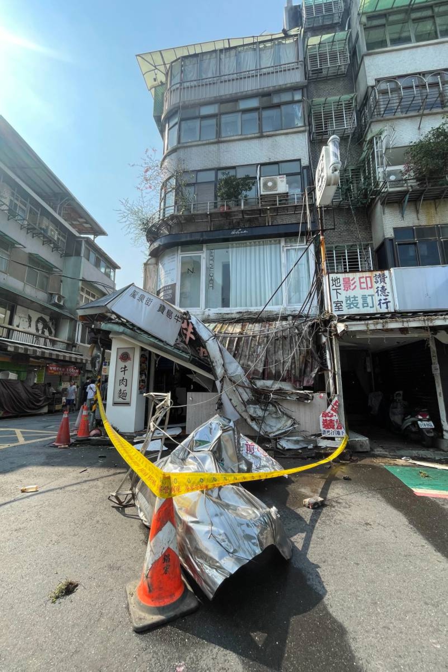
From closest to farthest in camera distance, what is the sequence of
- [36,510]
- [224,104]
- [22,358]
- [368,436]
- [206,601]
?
[206,601], [36,510], [368,436], [224,104], [22,358]

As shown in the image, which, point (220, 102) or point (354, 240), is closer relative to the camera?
point (354, 240)

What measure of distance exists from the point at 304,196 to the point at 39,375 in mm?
19038

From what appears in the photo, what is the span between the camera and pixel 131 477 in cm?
525

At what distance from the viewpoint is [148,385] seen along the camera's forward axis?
10.4 metres

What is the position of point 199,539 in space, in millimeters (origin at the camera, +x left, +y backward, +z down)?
(227, -2652, 1889)

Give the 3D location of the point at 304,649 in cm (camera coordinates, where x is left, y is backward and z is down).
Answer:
(-57, -204, 224)

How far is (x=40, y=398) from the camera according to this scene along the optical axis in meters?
16.6

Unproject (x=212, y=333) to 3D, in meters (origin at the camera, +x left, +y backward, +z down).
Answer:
(0.36, -8.84, -0.09)

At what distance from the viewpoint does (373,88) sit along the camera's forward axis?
1199 centimetres

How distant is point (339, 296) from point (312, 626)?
7409mm

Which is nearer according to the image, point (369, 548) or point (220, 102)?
point (369, 548)

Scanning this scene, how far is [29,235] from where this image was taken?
21.6 meters

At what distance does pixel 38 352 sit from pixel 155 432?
13152 millimetres

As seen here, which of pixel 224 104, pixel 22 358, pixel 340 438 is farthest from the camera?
pixel 22 358

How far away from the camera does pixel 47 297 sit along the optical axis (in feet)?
74.6

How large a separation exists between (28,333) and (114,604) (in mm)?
20906

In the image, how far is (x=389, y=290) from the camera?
8203 mm

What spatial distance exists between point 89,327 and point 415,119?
49.8 ft

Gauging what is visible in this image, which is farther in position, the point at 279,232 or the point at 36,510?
the point at 279,232

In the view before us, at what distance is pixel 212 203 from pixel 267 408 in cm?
945

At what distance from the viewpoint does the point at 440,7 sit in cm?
1247

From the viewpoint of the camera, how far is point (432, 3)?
1244 centimetres
